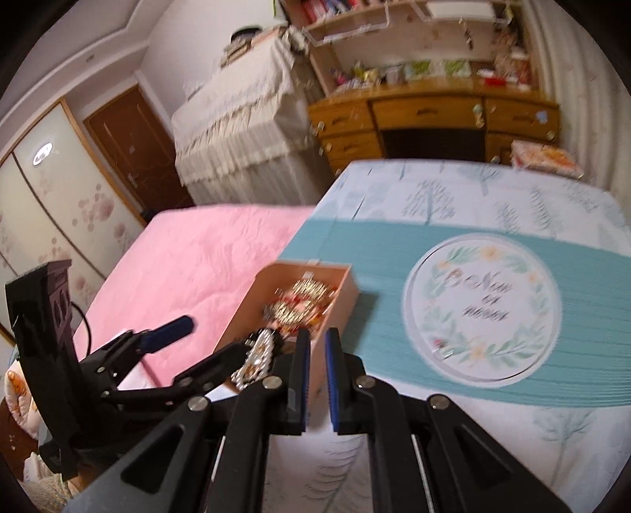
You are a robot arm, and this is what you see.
### Compute the depth of the spot at (346, 232) in camera coordinates.
Looks like 38.5 centimeters.

### Determine the distance from the spot at (120, 170) to the spot at (320, 167).
Looks like 262.5 centimeters.

### Depth estimate for the spot at (120, 170), please.
Looks like 202.9 centimeters.

### Depth estimate for the spot at (320, 167), please.
Estimated at 130.2 centimeters.

### Say the depth of the spot at (469, 244).
Estimated at 27.5 centimeters.

